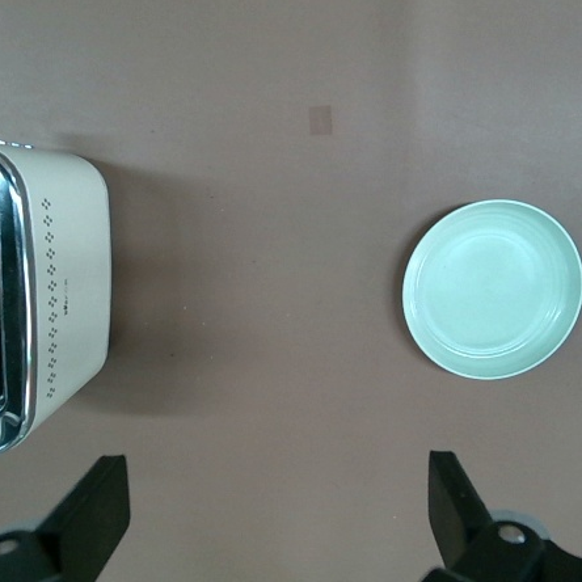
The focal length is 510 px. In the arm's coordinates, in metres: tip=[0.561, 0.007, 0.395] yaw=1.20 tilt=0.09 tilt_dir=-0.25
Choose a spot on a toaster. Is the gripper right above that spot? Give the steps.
Toaster: at (1, 235)
Where the gripper would land: (300, 265)
Error right in the picture ≈ -0.212 m
Error up in the picture ≈ 0.058 m
Picture right, in the arm's axes = (cos(yaw), sin(yaw)) = (cos(1.20), sin(1.20)) = (0.362, 0.932)
Picture up, in the arm's axes = (-sin(yaw), cos(yaw)) = (-0.932, 0.362)
Move = error right × picture right + error up × picture up = -0.212 × (0.362, 0.932) + 0.058 × (-0.932, 0.362) = (-0.131, -0.177) m
Target = tip + move = (0.561, 0.007) + (-0.131, -0.177) = (0.430, -0.170) m
Length of the move = √((-0.131)² + (-0.177)²) = 0.220 m
Lined up (within 0.02 m)? 0.220 ≥ 0.02, so no
